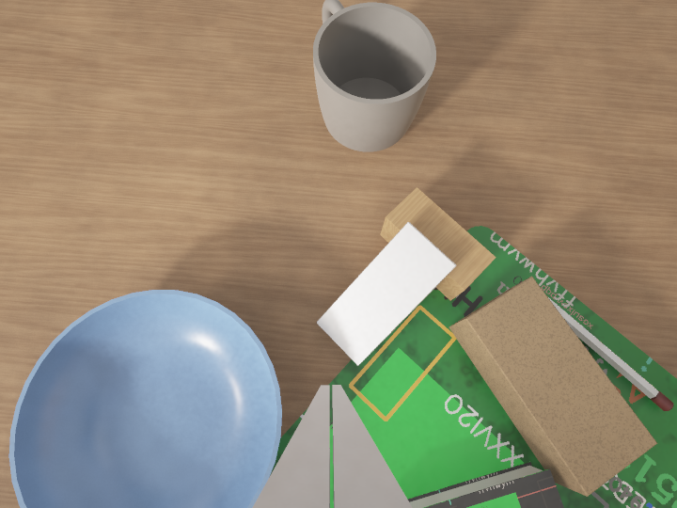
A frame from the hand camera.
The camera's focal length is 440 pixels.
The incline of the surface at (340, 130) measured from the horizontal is 84°.
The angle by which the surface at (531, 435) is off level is 90°.
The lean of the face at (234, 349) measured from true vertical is 50°.
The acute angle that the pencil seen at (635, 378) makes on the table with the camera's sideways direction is 44°.
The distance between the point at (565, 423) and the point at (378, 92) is 0.293 meters.
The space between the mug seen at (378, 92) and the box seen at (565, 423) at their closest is 0.146 meters.
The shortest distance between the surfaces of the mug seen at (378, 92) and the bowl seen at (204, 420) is 0.162 meters.
